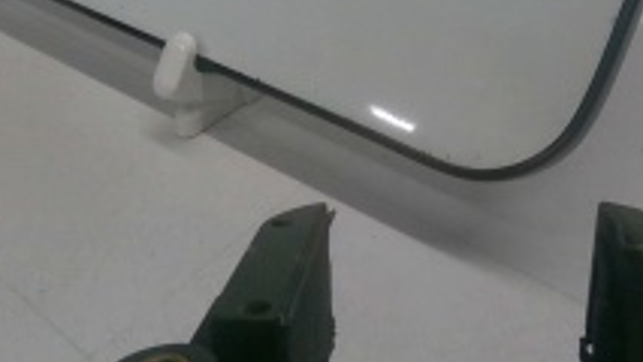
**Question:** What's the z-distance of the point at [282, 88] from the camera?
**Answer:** roughly 21.1 cm

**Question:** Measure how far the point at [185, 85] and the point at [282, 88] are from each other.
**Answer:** roughly 3.8 cm

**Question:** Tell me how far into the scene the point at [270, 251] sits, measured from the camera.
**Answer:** roughly 9.0 cm

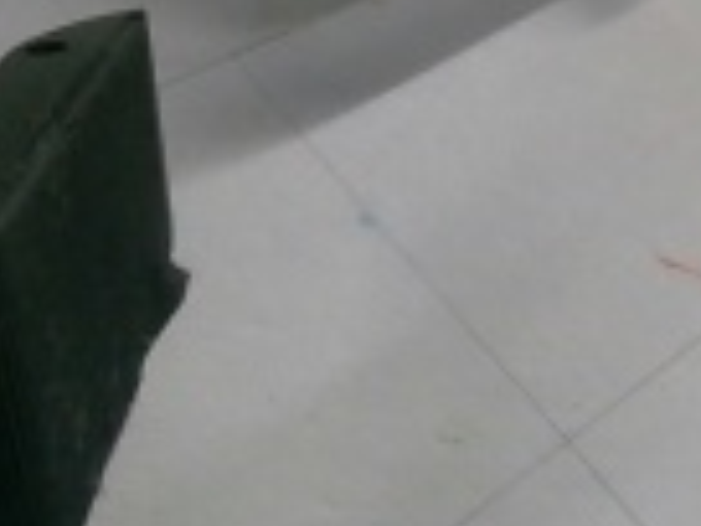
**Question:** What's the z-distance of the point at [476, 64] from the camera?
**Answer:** roughly 21.5 cm

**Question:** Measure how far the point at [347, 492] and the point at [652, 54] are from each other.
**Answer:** roughly 11.4 cm

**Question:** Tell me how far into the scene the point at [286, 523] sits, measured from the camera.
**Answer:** roughly 16.1 cm

